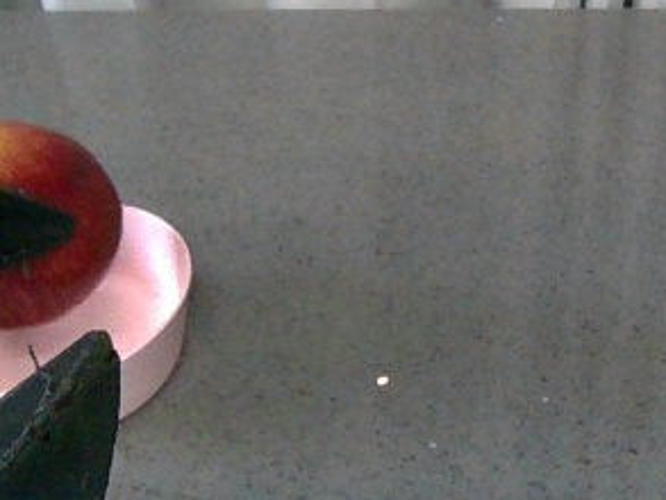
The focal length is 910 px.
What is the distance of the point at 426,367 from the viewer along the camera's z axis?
0.406 meters

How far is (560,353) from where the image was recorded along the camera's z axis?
1.335 ft

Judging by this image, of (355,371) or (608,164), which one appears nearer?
(355,371)

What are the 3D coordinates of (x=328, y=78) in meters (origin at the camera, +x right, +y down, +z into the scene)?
(-0.003, -0.119, 0.622)

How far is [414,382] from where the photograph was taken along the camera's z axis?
1.309 ft

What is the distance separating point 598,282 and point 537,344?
0.054 meters

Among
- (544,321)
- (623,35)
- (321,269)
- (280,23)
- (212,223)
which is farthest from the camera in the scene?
(280,23)

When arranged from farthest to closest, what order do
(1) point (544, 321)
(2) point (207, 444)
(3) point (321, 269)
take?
(3) point (321, 269), (1) point (544, 321), (2) point (207, 444)

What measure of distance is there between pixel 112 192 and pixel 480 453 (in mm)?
186

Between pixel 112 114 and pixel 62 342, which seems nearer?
pixel 62 342

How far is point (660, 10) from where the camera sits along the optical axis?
0.686 m

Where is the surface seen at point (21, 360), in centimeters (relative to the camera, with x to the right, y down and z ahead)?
(-13.8, 4.8, 42.5)

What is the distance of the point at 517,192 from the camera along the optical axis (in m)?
0.504

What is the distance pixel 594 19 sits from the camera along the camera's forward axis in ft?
2.234

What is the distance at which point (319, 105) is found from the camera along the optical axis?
1.947 ft

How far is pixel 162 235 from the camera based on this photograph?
42.6 cm

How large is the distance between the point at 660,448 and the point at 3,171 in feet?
0.910

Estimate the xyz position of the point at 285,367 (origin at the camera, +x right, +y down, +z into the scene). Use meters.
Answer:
(-0.020, 0.051, 0.412)

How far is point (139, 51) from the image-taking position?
0.673m

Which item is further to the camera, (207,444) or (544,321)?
(544,321)

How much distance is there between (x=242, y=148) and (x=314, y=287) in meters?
0.140

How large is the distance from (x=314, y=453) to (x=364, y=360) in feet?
0.177

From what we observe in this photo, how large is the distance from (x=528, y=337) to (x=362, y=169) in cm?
16.3
